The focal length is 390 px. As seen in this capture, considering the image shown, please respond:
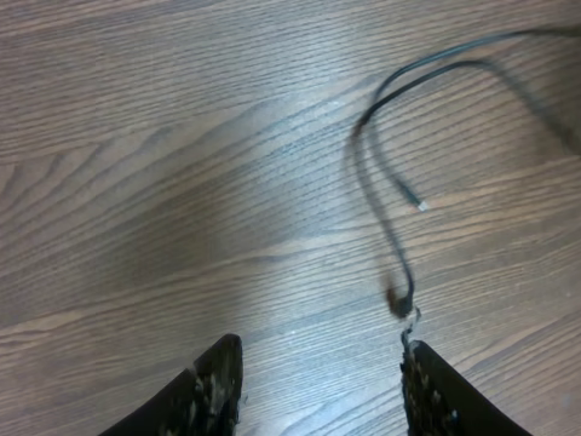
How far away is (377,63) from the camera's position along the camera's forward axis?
1.100 feet

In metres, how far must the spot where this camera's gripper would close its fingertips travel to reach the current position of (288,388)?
0.307

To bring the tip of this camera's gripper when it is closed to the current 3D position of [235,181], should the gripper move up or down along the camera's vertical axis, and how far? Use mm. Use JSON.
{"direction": "up", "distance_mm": 65}

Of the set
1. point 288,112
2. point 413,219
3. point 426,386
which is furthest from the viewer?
point 413,219

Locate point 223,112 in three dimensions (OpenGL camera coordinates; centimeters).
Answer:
(-5.5, 8.8, -33.3)

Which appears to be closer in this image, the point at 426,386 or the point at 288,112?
the point at 426,386

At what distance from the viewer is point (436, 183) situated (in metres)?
0.354

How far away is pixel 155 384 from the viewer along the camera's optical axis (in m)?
0.363

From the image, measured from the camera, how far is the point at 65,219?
33.7cm

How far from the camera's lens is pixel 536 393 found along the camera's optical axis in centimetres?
39.7

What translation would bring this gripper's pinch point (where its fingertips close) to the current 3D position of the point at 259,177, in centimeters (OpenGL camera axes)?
(-3.4, 6.9, -24.8)

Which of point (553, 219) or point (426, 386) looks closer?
point (426, 386)

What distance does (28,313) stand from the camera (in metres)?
0.346

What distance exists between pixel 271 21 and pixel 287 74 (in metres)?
0.044

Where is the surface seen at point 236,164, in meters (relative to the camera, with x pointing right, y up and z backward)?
(-0.045, 0.046, -0.340)

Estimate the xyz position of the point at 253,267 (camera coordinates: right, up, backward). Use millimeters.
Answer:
(-32, -43, -354)

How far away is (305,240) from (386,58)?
17.4 cm

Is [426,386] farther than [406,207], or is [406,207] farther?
[406,207]

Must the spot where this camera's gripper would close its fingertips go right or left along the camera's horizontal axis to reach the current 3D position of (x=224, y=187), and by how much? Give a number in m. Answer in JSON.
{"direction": "left", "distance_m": 0.064}

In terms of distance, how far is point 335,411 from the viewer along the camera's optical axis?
0.381 m

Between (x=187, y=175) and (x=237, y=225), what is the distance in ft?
0.196

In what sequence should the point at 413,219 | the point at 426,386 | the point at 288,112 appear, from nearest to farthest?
the point at 426,386
the point at 288,112
the point at 413,219

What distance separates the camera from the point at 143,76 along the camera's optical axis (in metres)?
0.325

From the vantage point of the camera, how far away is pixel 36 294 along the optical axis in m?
0.345

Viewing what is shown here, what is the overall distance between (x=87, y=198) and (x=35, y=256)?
0.209 feet

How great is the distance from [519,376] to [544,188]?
0.200m

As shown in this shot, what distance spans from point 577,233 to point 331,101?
286 millimetres
